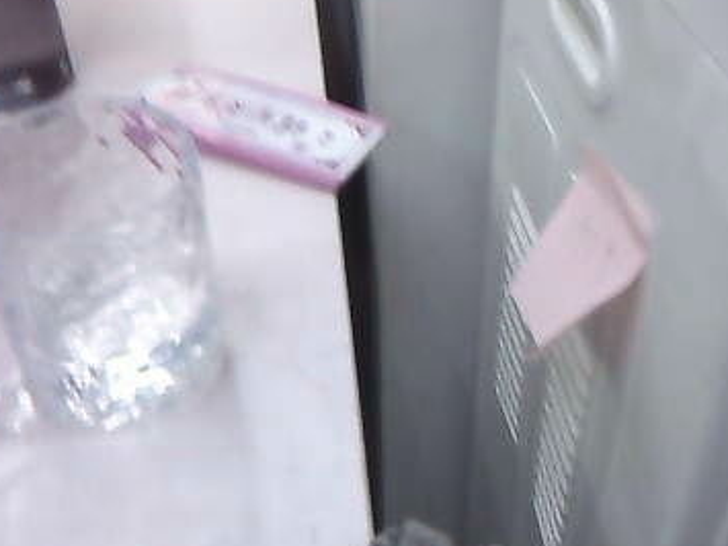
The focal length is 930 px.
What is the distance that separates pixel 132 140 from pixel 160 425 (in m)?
0.11

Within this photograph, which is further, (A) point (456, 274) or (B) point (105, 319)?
(A) point (456, 274)

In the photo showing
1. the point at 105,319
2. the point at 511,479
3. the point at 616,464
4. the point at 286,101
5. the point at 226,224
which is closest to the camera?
the point at 105,319

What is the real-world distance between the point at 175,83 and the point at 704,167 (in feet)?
1.11

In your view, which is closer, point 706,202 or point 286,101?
point 706,202

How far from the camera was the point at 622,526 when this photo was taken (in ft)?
1.29

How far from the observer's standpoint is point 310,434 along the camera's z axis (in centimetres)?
36.1

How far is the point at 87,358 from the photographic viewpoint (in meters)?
0.34

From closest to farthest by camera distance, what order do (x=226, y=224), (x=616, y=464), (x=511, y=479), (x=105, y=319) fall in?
(x=105, y=319) → (x=616, y=464) → (x=226, y=224) → (x=511, y=479)

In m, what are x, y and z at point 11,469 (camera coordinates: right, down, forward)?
(-0.123, 0.069, 0.357)

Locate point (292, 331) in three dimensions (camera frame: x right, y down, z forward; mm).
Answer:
(-29, 24, 398)

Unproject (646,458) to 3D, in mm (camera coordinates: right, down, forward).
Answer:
(107, 71, 351)

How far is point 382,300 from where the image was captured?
0.67m

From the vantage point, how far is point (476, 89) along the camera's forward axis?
1.805 ft

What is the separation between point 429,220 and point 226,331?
0.25 m

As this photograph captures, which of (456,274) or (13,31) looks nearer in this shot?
(13,31)

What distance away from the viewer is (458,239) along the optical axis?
0.63 metres

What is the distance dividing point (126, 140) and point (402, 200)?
29.4cm

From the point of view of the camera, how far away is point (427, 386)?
0.74 m

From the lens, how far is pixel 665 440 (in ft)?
1.08

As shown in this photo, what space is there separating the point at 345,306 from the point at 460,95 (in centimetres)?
20.1

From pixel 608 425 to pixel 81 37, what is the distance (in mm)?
388

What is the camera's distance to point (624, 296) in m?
0.35
